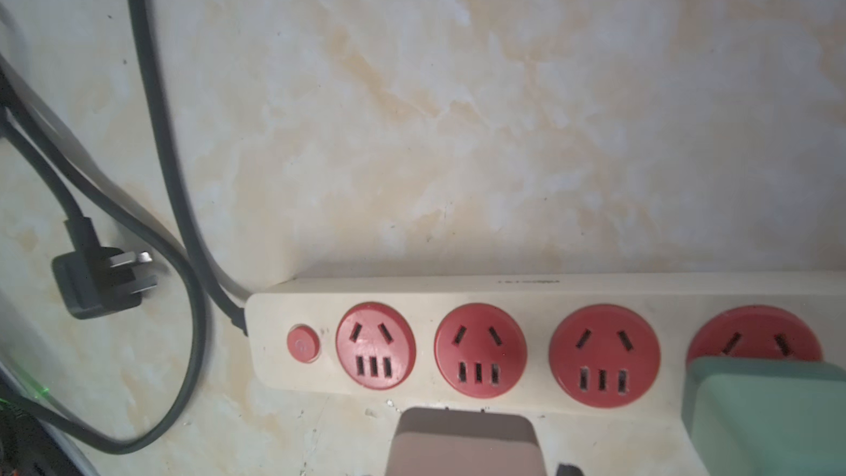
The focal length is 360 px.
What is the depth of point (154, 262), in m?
0.223
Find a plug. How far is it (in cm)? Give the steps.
Position in the image: (101, 288)
Endpoints: (90, 220), (115, 312)
Size in pixels = sqrt((115 - 90)**2 + (312 - 220)**2) = 95 px
Physical size ~ 5.2 cm
Depth = focal length * physical size / size in pixels = 360 * 5.2 / 95 = 19.7 cm
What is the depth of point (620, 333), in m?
0.131
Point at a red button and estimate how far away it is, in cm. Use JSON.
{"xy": [303, 340], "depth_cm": 16.9}
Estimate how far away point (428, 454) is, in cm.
8.6
